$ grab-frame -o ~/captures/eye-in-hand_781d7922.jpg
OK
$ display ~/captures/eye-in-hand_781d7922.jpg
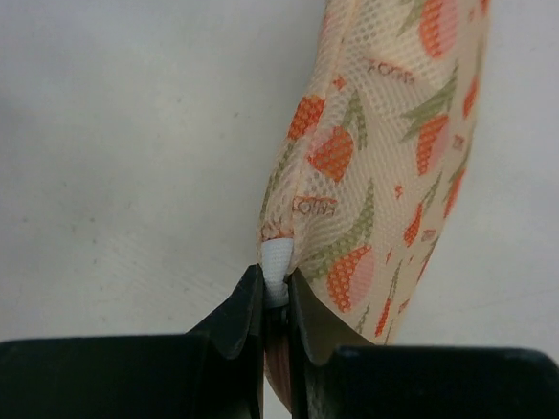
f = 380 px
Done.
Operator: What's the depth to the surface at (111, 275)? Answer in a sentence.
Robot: The distance between the lens and the surface at (111, 275) is 27.7 cm.
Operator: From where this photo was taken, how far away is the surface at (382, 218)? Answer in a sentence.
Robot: The camera's distance to the surface at (382, 218) comes out to 17.6 cm.
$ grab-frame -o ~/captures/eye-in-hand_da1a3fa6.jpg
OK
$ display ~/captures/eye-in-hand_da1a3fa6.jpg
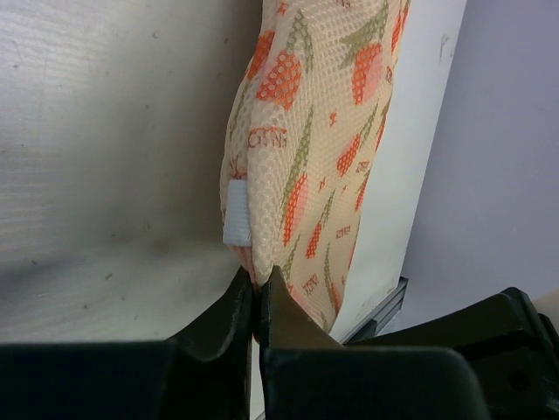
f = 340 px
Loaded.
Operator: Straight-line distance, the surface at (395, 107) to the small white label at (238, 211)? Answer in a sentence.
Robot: The surface at (395, 107) and the small white label at (238, 211) sit about 34.1 cm from each other.
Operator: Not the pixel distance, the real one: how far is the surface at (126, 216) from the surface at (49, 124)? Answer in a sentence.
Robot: The surface at (126, 216) and the surface at (49, 124) sit about 4.8 cm from each other.
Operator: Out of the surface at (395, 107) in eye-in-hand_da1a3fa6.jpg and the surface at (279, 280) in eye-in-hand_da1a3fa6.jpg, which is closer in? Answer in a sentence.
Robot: When the surface at (395, 107) in eye-in-hand_da1a3fa6.jpg and the surface at (279, 280) in eye-in-hand_da1a3fa6.jpg are compared by distance to the camera, the closer is the surface at (279, 280) in eye-in-hand_da1a3fa6.jpg.
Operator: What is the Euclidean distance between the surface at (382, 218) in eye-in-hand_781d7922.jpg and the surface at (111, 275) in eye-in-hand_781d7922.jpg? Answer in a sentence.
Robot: As the crow flies, the surface at (382, 218) in eye-in-hand_781d7922.jpg to the surface at (111, 275) in eye-in-hand_781d7922.jpg is 20.6 cm.
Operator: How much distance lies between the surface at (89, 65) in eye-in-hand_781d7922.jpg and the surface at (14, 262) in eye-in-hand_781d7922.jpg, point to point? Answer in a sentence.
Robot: Between the surface at (89, 65) in eye-in-hand_781d7922.jpg and the surface at (14, 262) in eye-in-hand_781d7922.jpg, the distance is 15.6 cm.
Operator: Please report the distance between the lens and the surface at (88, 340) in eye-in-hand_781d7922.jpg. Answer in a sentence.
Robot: The surface at (88, 340) in eye-in-hand_781d7922.jpg sits 3.4 cm from the camera.
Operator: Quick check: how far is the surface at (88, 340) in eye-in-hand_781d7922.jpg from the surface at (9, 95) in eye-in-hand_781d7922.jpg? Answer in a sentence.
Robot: From the surface at (88, 340) in eye-in-hand_781d7922.jpg to the surface at (9, 95) in eye-in-hand_781d7922.jpg it is 31.2 cm.
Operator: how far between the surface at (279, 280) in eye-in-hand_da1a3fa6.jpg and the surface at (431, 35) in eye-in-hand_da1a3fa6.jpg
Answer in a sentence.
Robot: The distance separating the surface at (279, 280) in eye-in-hand_da1a3fa6.jpg and the surface at (431, 35) in eye-in-hand_da1a3fa6.jpg is roughly 46.2 cm.
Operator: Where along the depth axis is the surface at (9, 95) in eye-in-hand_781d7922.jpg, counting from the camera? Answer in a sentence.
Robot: The camera is separated from the surface at (9, 95) in eye-in-hand_781d7922.jpg by 27.2 cm.
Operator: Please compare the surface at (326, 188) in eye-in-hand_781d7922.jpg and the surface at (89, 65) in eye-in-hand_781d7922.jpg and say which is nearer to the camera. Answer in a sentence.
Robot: Looking at the surface at (326, 188) in eye-in-hand_781d7922.jpg and the surface at (89, 65) in eye-in-hand_781d7922.jpg, the camera sits closer to the surface at (326, 188) in eye-in-hand_781d7922.jpg.
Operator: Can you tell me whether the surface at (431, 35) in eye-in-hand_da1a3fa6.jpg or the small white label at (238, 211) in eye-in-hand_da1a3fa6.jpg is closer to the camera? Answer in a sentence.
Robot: Of the surface at (431, 35) in eye-in-hand_da1a3fa6.jpg and the small white label at (238, 211) in eye-in-hand_da1a3fa6.jpg, the shallower in depth is the small white label at (238, 211) in eye-in-hand_da1a3fa6.jpg.
